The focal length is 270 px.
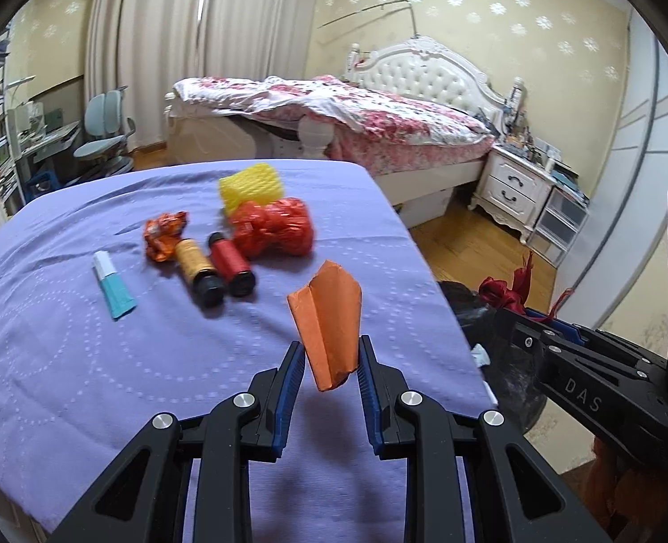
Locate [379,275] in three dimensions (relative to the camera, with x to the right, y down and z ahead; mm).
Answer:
(40, 4, 235)

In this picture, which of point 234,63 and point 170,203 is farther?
point 234,63

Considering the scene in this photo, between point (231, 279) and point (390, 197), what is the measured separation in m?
1.009

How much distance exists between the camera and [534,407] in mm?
279

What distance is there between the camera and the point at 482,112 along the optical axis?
167.1cm

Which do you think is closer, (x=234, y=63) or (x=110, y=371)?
(x=110, y=371)

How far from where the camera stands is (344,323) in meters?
0.115

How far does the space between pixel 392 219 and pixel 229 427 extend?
290mm

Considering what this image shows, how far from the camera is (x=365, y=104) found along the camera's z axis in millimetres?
928

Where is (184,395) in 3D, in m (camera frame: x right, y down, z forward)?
(-0.090, 0.074, 0.134)

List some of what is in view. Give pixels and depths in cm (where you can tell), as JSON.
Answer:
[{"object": "folded orange paper", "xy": [328, 324], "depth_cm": 11.8}, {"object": "purple table", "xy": [103, 360], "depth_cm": 13.4}, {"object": "yellow foam net", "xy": [251, 189]}, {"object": "teal tube", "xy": [113, 285], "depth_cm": 17.8}, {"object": "red mesh bag", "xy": [274, 233]}, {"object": "orange wrapper", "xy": [164, 234], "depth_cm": 20.2}]

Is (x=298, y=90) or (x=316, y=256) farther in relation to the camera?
(x=298, y=90)

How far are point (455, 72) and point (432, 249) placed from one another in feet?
5.777

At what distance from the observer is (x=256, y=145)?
32.64 inches

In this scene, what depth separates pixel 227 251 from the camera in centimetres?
20.7

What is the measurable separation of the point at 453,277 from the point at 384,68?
2.310m

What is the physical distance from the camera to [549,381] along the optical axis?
77mm

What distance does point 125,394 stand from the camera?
0.123 m
